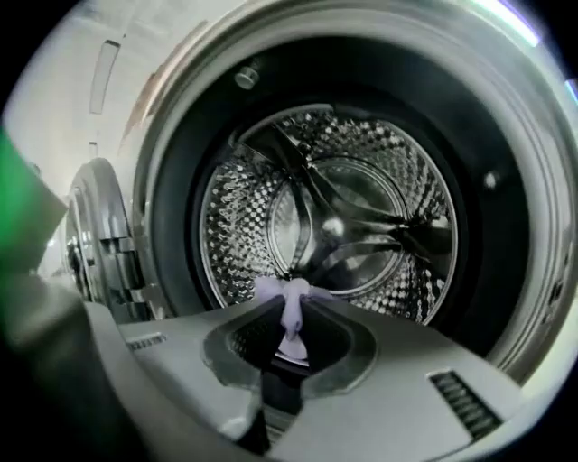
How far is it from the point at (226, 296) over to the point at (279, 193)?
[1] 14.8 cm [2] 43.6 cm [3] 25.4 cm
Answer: 2
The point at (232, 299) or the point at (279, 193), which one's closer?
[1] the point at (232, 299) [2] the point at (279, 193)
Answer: 1
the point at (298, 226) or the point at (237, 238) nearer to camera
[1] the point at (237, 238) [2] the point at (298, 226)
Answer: 1
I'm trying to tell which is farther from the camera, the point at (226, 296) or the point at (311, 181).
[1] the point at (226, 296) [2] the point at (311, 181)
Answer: 2
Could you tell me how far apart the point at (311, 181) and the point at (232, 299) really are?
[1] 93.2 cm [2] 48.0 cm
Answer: 2
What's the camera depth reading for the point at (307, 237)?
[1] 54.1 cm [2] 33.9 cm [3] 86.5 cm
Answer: 1
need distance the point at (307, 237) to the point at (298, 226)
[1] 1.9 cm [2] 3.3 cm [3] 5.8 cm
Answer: 3
